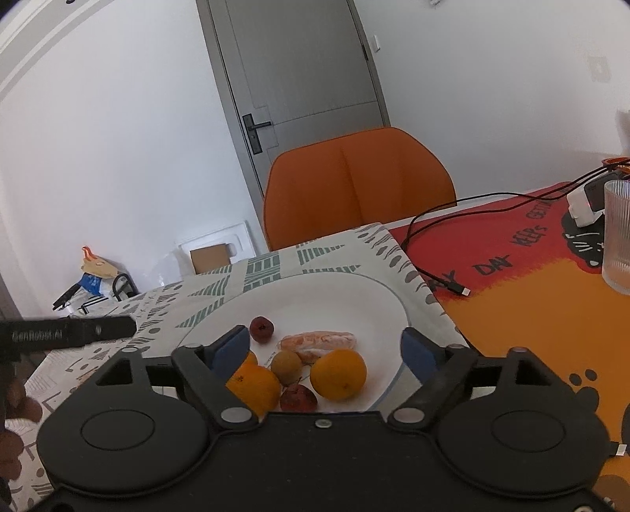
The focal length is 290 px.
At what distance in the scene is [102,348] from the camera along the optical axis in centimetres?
33.9

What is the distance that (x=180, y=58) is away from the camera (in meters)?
1.232

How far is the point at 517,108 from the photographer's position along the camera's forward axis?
1.890ft

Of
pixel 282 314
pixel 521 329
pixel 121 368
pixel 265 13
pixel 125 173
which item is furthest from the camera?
pixel 125 173

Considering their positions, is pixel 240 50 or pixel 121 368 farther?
pixel 240 50

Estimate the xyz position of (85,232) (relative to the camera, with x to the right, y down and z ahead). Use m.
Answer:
(-1.627, -0.191, 1.516)

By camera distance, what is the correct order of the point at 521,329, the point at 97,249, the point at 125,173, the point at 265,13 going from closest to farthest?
the point at 521,329
the point at 265,13
the point at 125,173
the point at 97,249

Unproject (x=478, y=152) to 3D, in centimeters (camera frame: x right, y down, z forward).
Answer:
(52.3, -36.7, 84.7)

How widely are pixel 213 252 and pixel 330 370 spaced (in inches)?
63.39

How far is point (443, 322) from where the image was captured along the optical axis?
21.9 cm

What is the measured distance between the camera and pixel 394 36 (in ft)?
3.361

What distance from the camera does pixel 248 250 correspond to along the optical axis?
169.0cm

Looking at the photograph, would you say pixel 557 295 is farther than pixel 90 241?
No

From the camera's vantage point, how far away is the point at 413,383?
18.7cm

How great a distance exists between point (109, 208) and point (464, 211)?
76.11 inches

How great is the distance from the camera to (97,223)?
1516mm

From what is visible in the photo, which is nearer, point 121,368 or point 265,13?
point 121,368

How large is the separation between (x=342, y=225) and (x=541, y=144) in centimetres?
56.7

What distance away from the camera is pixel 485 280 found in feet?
0.916

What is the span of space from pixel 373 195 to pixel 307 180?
0.560 ft

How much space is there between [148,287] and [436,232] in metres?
1.885

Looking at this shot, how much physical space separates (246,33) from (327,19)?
465mm

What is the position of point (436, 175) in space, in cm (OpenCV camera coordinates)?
(27.2, -20.6, 65.5)
